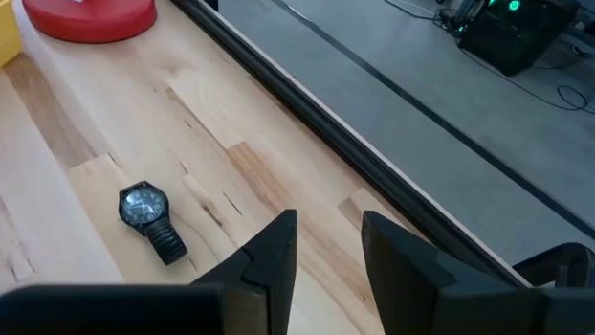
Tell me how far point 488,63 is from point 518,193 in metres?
1.237

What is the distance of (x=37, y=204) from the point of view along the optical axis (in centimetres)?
25.4

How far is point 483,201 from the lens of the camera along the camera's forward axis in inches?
58.56

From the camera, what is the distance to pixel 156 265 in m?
0.241

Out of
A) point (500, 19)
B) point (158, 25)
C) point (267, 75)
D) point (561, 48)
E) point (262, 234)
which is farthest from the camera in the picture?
point (561, 48)

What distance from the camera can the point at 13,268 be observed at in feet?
0.735

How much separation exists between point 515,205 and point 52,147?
179.5cm

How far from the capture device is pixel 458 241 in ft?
0.938

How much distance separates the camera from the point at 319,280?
10.08 inches

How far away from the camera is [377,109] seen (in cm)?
177.9

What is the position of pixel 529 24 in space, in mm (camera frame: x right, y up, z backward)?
(1574, 970, -2081)

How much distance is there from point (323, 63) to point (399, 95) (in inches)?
19.97

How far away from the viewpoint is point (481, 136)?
5.879ft

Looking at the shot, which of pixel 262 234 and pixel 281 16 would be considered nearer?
pixel 262 234

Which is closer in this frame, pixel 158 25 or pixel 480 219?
pixel 158 25

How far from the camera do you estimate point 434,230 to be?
294mm

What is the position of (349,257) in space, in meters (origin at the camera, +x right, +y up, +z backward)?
(0.046, -0.080, -0.273)

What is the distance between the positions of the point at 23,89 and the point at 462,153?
179.3 cm

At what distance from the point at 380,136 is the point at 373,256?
1618mm

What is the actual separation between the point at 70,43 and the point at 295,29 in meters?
1.956

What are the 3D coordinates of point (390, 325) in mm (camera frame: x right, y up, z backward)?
(24, -41, -80)

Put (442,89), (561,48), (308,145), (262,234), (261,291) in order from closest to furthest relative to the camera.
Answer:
(261,291) < (262,234) < (308,145) < (442,89) < (561,48)

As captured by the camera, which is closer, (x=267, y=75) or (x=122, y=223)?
(x=122, y=223)
